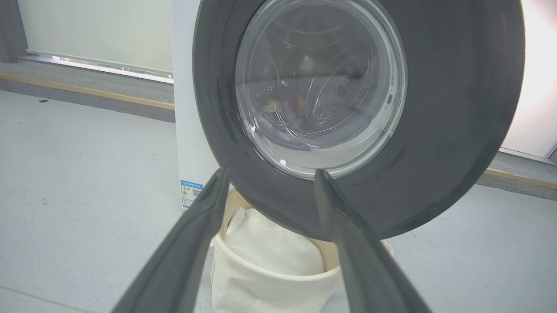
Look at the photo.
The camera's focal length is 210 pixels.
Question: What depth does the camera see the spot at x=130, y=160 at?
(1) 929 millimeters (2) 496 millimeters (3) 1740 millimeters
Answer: 1

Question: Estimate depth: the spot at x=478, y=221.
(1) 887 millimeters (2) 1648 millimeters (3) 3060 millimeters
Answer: 1

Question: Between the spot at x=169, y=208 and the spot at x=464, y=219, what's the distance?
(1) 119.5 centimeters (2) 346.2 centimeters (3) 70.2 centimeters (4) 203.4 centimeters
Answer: 1

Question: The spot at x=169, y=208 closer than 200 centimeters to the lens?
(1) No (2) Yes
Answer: 2

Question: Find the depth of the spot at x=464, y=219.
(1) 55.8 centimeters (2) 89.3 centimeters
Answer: 2

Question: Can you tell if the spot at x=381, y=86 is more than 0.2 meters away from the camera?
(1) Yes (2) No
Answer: 1

